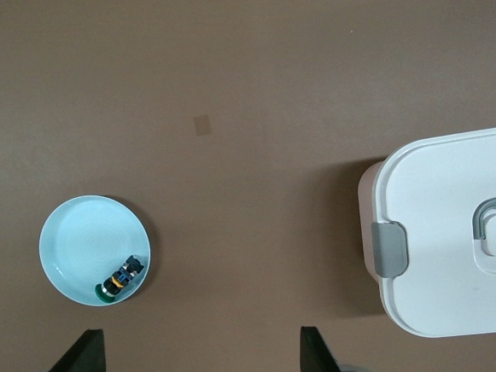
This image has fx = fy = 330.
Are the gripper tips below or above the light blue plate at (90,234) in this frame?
below
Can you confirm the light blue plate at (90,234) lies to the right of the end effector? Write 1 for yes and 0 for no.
0
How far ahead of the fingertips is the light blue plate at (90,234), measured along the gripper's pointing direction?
387 mm
